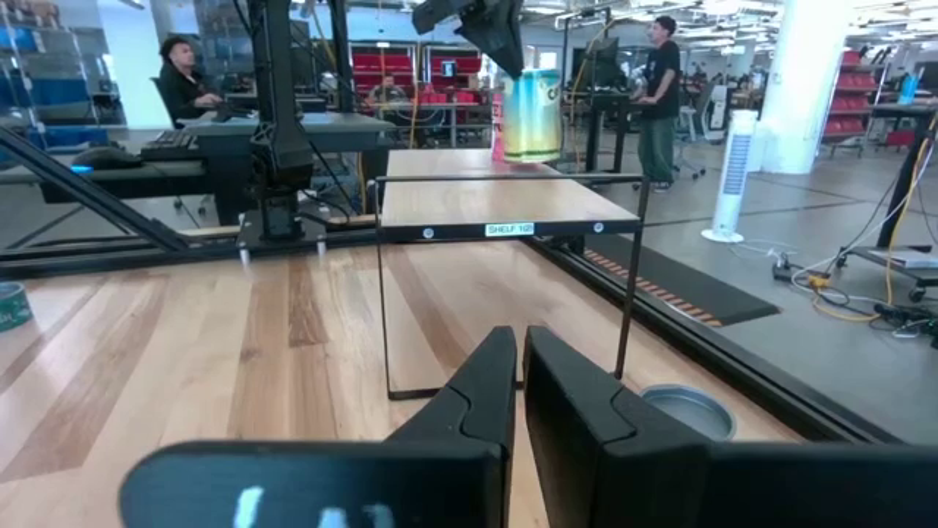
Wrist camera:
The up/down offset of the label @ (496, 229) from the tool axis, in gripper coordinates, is 0.041 m down.
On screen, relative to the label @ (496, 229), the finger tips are lower.
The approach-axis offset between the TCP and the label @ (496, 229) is 0.241 m.
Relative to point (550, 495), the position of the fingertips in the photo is higher.
